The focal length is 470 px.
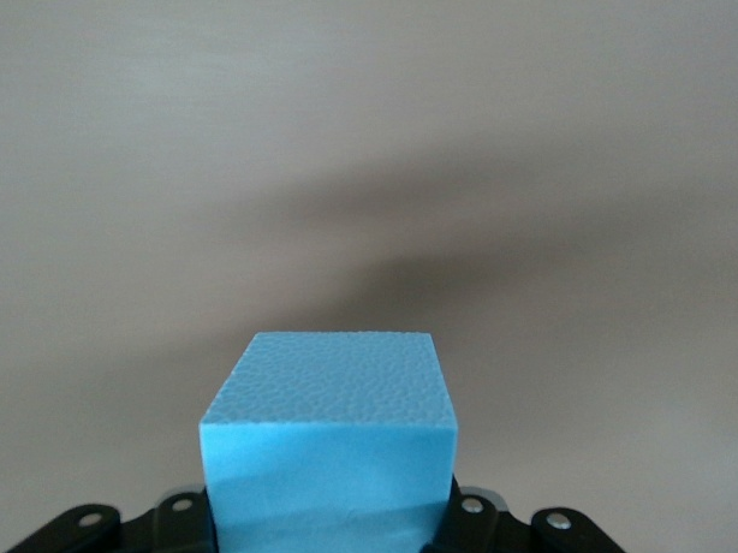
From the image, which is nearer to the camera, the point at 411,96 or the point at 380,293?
the point at 411,96

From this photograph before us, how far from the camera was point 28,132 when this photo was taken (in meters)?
0.261

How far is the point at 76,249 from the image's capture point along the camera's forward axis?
0.286m

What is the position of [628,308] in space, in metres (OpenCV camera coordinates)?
(0.195, 0.024, 0.348)

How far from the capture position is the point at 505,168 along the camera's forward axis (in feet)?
0.990

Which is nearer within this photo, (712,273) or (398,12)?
(398,12)

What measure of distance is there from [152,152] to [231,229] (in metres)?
0.063

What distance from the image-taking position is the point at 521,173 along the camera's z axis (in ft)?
0.995

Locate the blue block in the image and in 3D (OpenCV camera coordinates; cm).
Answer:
[329,435], at (-0.9, 3.8, 11.1)

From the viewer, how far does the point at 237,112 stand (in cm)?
27.0

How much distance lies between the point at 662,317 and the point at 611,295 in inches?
2.03

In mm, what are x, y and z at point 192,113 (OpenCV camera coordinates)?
(-101, -94, 268)

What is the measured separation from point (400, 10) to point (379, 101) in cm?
5.0

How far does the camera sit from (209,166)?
0.915 ft

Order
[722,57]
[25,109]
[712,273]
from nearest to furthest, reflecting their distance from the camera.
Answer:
[25,109] < [722,57] < [712,273]

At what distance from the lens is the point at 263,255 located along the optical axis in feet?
0.989

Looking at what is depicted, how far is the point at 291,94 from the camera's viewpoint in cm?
27.1

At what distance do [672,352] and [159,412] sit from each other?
0.395 meters
